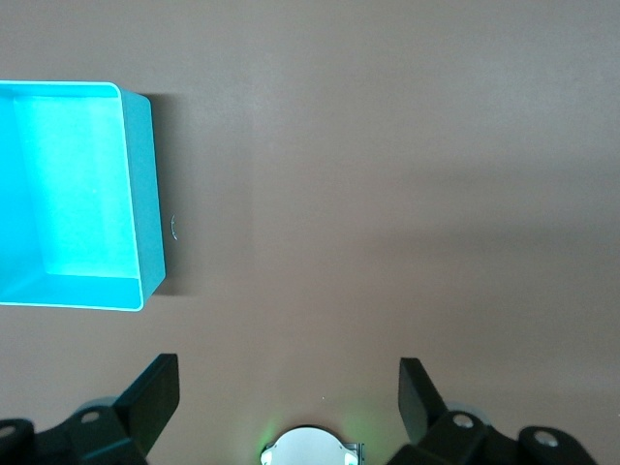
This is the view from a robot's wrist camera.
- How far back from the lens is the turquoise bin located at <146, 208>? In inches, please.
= 22.9
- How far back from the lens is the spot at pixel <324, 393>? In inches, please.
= 27.6
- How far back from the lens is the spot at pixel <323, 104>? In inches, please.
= 22.4
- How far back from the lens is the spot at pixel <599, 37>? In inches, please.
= 20.7
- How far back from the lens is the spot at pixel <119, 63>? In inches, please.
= 22.4
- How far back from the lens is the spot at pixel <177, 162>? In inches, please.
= 23.7
